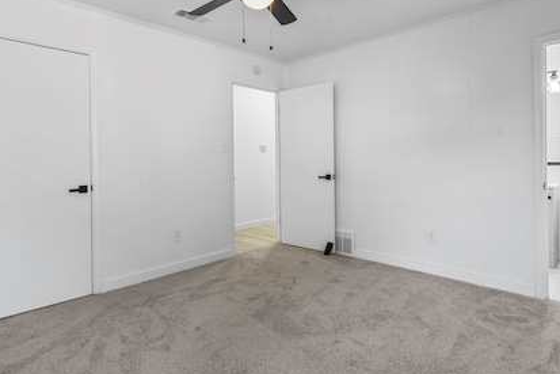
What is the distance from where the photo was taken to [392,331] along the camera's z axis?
101 inches

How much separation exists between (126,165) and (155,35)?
133 centimetres

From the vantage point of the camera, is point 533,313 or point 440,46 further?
point 440,46

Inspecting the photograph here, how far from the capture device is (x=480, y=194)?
3.40 m

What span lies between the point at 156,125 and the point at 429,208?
287 cm

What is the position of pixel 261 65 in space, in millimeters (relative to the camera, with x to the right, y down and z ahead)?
(-248, -1583, 4599)

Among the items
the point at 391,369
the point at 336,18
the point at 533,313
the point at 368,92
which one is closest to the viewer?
the point at 391,369

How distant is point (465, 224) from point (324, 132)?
1827 mm

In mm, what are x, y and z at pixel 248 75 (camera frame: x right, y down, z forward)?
(-393, -1412, 4451)

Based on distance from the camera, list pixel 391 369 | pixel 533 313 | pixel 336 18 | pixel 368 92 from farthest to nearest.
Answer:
pixel 368 92 > pixel 336 18 > pixel 533 313 > pixel 391 369

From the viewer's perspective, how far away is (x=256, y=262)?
13.7 ft

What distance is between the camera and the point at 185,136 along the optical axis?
12.5 feet

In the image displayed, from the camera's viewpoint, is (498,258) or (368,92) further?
(368,92)

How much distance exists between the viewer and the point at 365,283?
347cm

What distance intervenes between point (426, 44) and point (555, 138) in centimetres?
194

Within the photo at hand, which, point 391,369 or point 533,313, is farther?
point 533,313

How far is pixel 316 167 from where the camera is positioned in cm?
456

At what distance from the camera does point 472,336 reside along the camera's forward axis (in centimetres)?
250

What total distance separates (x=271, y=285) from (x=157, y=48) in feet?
8.44

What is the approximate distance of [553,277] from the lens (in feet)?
12.1

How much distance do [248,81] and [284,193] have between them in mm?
1543

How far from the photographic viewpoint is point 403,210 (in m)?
3.95

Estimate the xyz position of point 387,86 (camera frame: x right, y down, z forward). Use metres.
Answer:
(1.17, -1.12, 3.94)
